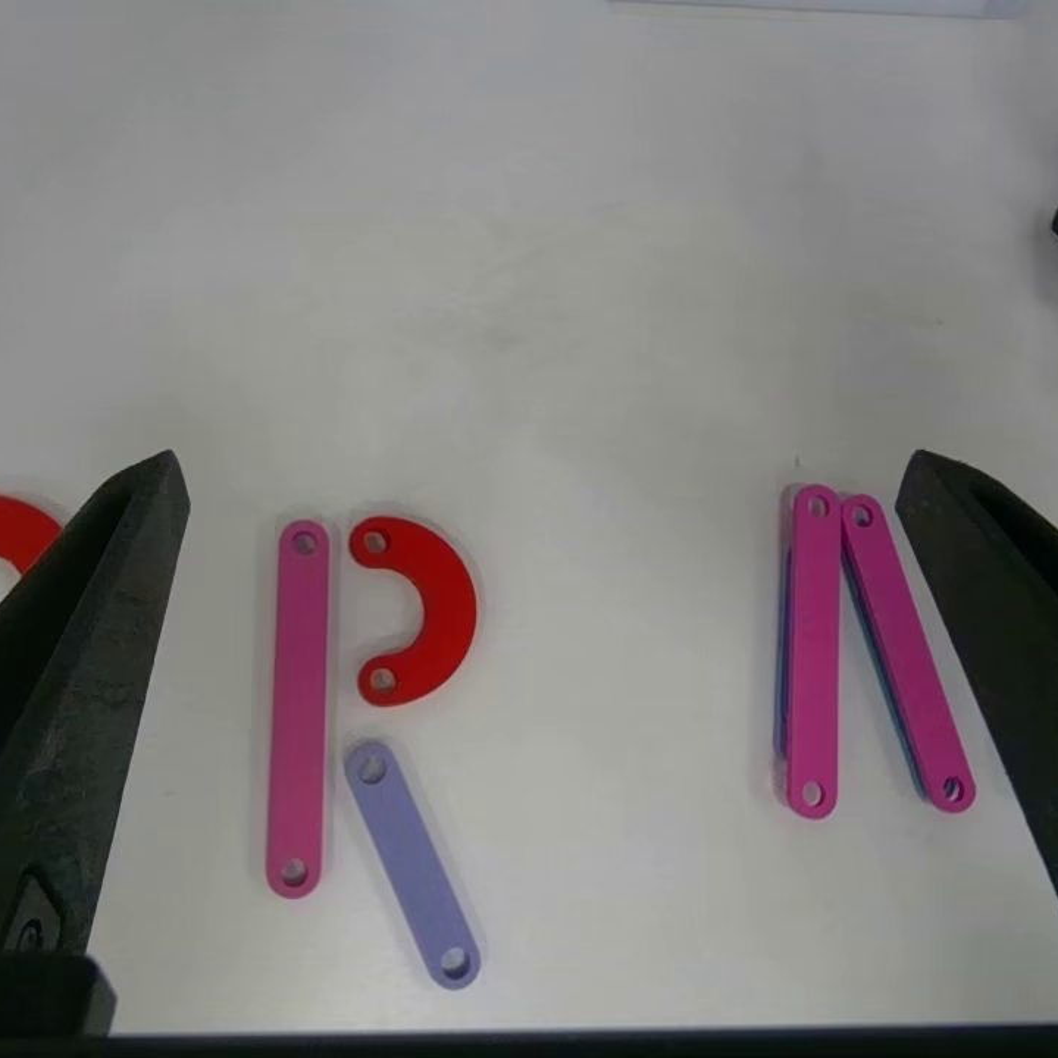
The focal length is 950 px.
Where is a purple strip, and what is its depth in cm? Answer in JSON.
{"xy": [391, 817], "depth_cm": 32.7}
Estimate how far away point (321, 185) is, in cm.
38.5
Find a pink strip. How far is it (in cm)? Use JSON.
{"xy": [920, 703], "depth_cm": 37.3}
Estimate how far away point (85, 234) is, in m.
0.360
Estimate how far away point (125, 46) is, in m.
0.382
